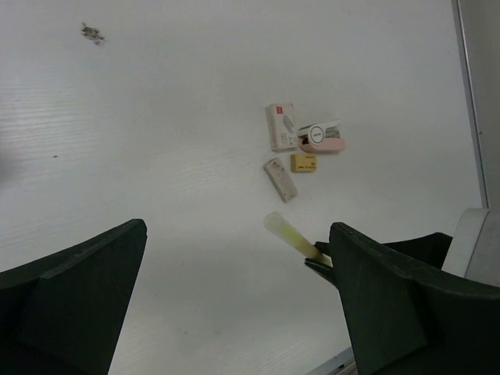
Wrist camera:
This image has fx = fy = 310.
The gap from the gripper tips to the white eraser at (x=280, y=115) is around 24.2 cm.
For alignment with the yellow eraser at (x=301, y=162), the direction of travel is right.
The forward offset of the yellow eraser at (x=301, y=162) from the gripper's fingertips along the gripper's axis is 18.8 cm.
